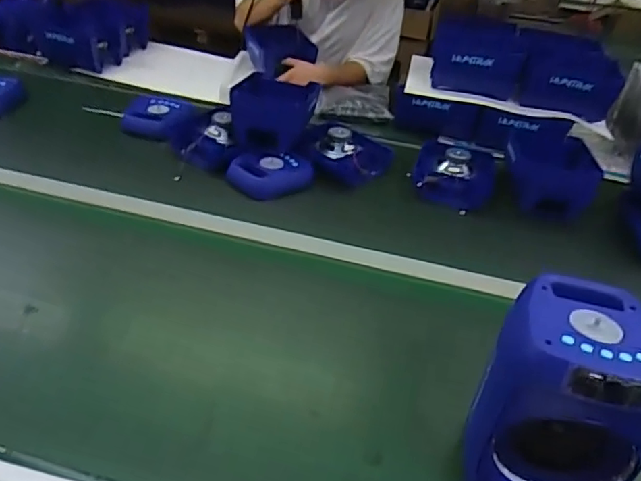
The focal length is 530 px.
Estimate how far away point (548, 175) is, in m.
1.191
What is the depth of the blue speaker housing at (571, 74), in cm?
148.1
